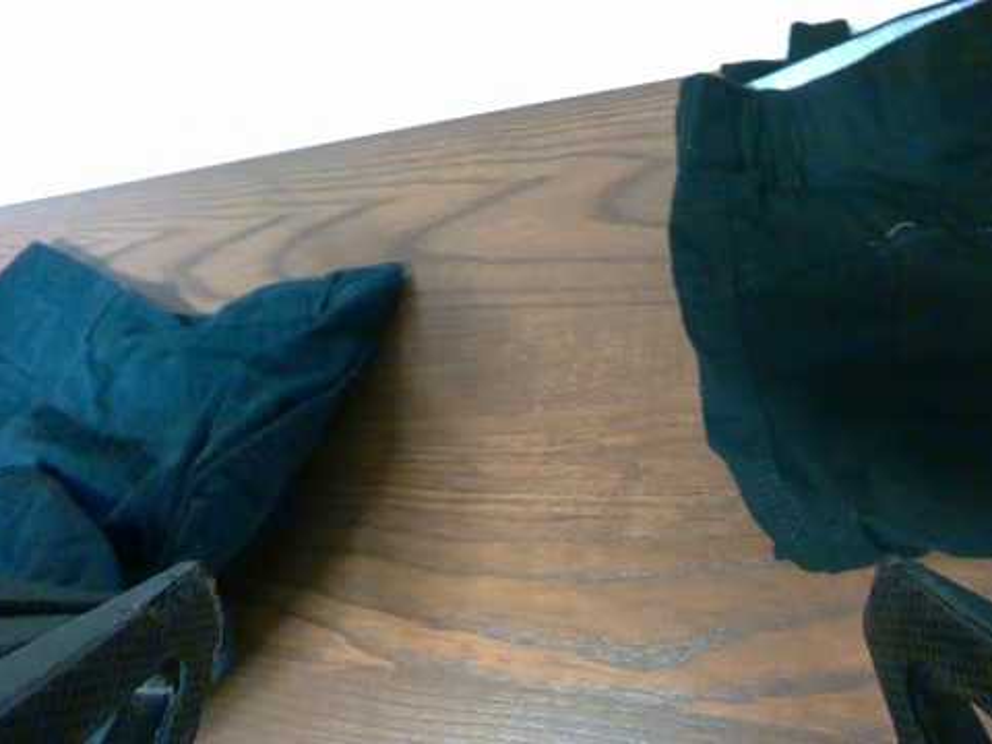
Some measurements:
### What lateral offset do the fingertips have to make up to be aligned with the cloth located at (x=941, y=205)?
Right 167 millimetres

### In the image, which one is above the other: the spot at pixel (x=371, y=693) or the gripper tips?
The gripper tips

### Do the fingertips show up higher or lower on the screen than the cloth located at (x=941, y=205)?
Lower

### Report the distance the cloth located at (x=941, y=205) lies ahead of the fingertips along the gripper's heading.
209 millimetres

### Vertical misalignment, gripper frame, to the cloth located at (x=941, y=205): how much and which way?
Up 18 millimetres

